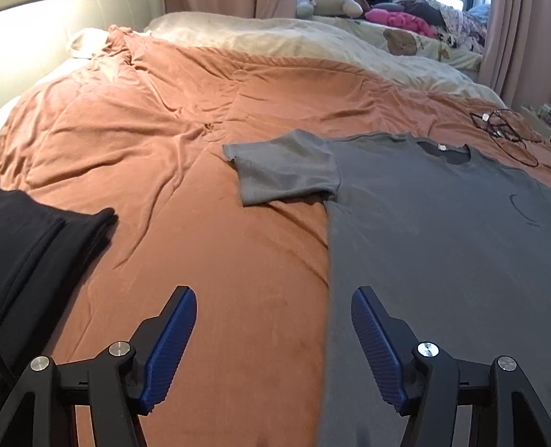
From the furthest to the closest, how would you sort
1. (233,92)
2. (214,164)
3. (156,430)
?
(233,92), (214,164), (156,430)

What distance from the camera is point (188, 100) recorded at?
2.114 ft

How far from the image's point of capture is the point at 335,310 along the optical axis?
9.77 inches

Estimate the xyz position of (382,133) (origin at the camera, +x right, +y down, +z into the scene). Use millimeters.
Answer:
(222, -186, 557)

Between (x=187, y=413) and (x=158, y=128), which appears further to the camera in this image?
(x=158, y=128)

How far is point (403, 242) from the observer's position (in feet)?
1.053

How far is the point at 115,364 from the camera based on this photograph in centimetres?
6.4

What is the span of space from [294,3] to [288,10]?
0.049 meters

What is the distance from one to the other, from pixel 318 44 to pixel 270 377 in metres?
0.935

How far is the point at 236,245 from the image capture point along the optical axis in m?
0.312

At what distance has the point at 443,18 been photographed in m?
1.149

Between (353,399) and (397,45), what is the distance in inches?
64.07

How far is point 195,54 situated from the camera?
2.364 feet

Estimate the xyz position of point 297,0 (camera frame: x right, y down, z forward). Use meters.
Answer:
(0.110, -1.068, 1.096)

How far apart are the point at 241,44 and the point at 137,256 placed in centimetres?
77.6

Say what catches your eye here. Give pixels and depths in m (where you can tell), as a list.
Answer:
- folded black garment (7, 264)
- orange bedspread (183, 178): 0.422 m
- grey T-shirt (460, 245): 0.322 m

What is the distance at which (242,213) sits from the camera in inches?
13.98

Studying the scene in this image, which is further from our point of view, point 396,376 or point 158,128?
point 158,128
